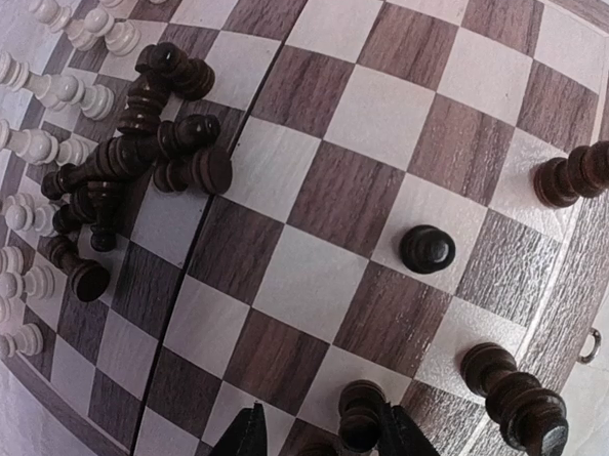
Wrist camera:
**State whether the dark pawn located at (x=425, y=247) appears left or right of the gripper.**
right

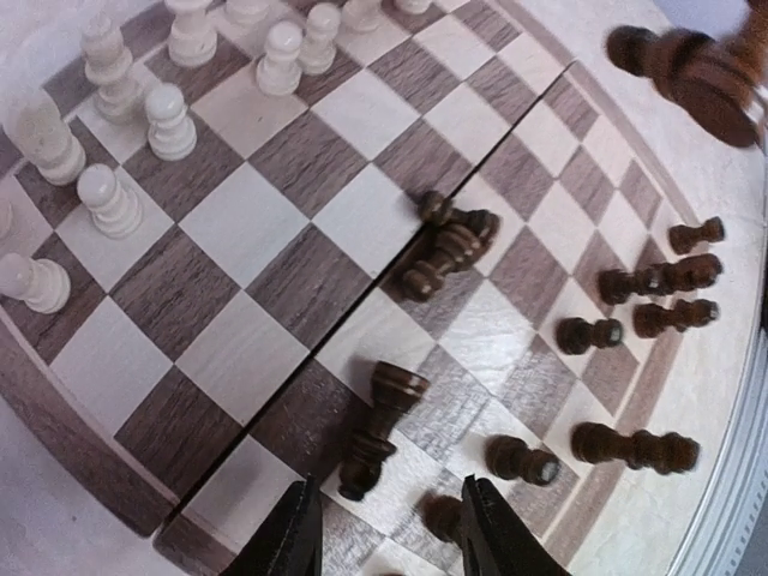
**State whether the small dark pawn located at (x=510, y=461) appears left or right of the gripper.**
right

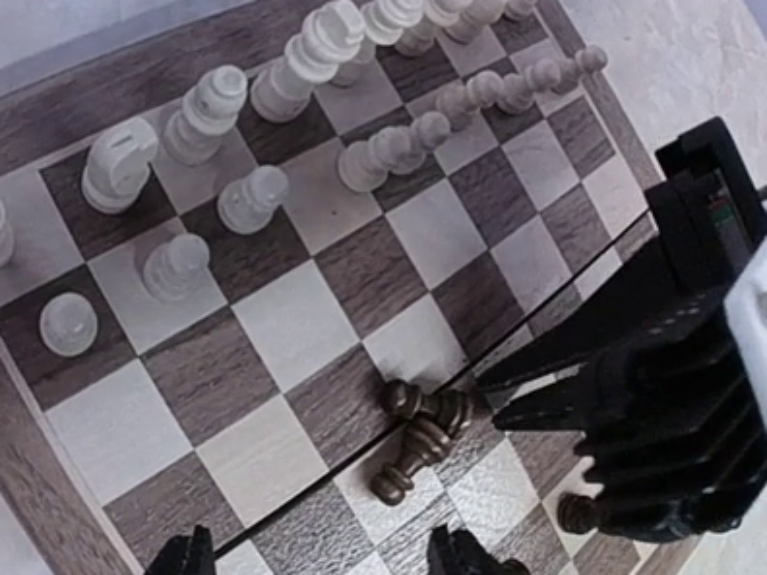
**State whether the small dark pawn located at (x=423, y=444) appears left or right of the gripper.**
right

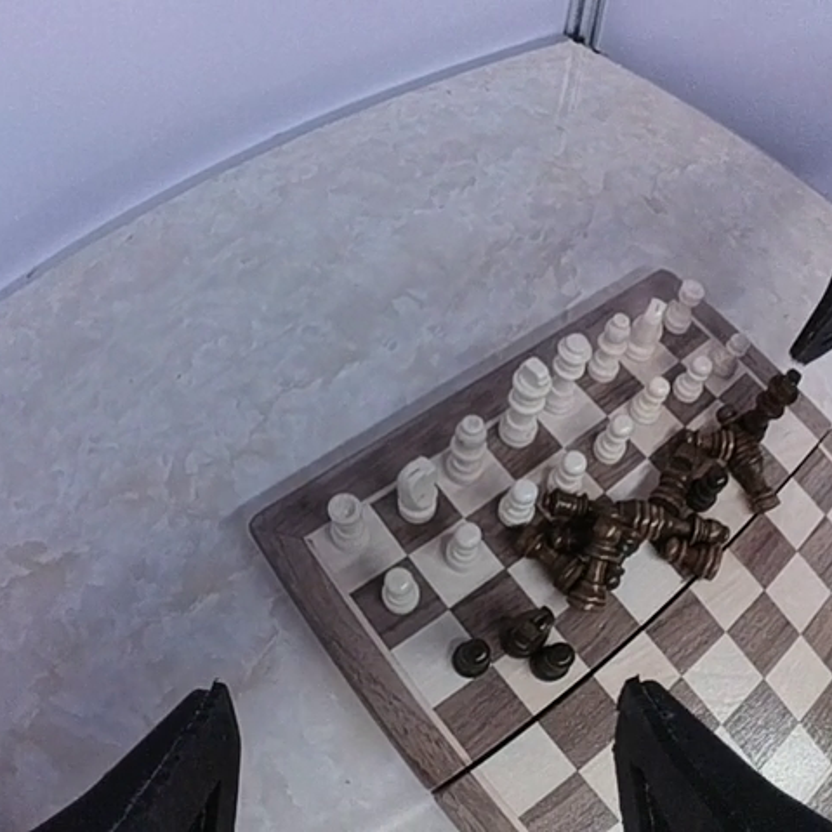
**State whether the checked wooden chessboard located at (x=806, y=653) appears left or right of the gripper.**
right

